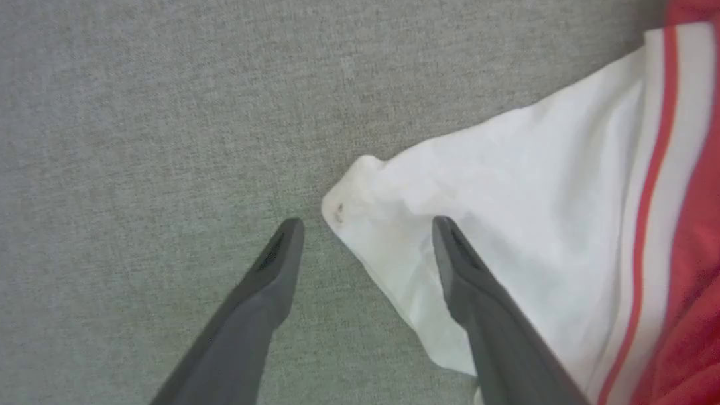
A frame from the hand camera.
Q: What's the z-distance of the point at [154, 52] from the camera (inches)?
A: 4.6 in
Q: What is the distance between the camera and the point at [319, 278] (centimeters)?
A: 12.2 cm
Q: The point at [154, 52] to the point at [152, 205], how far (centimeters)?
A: 5.7 cm
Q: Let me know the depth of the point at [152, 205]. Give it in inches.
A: 4.8 in
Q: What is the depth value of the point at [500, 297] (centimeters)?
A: 7.3 cm
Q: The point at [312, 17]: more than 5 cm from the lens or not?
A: Yes
